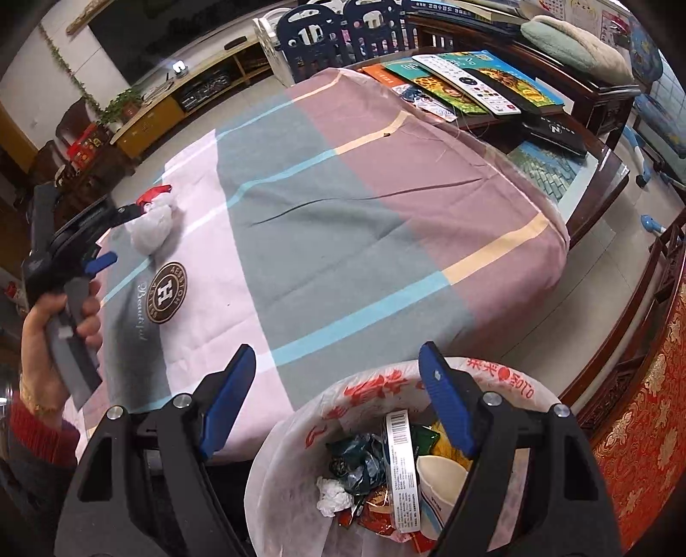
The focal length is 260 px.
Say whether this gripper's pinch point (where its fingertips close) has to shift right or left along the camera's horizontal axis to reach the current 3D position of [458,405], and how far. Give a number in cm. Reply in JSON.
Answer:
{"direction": "right", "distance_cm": 3.9}

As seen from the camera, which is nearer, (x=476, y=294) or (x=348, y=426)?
(x=476, y=294)

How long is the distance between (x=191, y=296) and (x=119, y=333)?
15.8 centimetres

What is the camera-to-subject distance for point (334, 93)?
363 millimetres

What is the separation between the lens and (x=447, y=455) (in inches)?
8.05

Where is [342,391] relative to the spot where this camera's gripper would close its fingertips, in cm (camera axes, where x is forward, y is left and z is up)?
(4.3, -0.1, -4.3)

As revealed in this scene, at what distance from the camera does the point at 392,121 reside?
292 millimetres

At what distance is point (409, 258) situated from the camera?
0.21 m

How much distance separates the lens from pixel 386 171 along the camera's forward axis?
0.852 ft

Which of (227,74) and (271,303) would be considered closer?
(271,303)

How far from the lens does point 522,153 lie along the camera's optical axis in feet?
0.79

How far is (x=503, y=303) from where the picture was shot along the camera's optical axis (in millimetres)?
184

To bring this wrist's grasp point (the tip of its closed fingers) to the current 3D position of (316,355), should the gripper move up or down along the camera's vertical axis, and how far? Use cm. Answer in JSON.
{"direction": "down", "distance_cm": 2.4}

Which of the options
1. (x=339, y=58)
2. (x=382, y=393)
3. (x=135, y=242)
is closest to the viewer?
(x=382, y=393)

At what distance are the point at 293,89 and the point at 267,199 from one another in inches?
12.20

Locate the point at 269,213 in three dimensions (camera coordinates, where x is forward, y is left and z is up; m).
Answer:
(0.274, 0.076, 0.070)

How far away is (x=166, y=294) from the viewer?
0.882 ft

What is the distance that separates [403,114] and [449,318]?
0.26 m

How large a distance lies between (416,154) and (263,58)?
2204mm

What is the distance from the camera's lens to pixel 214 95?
158.4 cm

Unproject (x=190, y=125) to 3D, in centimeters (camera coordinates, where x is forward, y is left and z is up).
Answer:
(164.0, 122.7, 125.1)

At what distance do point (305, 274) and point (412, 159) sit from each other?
6.62 inches

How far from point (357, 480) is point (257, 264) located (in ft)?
0.79

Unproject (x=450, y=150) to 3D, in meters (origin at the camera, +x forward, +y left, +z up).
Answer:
(0.242, -0.120, 0.138)

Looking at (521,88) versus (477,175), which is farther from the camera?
(521,88)

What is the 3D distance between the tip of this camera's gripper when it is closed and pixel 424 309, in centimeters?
9.2

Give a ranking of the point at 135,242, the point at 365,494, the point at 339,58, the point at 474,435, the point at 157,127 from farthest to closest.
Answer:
the point at 157,127
the point at 339,58
the point at 135,242
the point at 365,494
the point at 474,435
